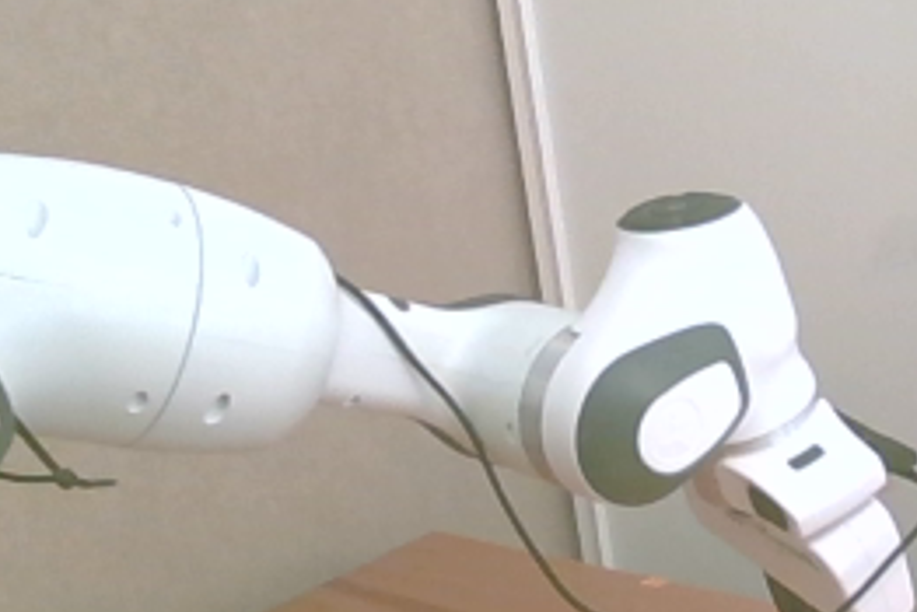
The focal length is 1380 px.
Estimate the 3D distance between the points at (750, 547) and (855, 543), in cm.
12.4
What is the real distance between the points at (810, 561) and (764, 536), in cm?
5.0
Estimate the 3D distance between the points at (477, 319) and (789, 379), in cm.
17.5
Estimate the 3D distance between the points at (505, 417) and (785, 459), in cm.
15.7
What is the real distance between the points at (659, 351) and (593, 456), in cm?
6.2
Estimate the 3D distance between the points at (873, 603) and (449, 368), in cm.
26.4
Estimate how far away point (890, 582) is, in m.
0.76
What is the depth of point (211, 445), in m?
0.55
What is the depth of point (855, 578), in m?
0.75
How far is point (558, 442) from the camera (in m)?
0.69
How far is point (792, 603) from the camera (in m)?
0.87
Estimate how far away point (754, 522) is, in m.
0.83
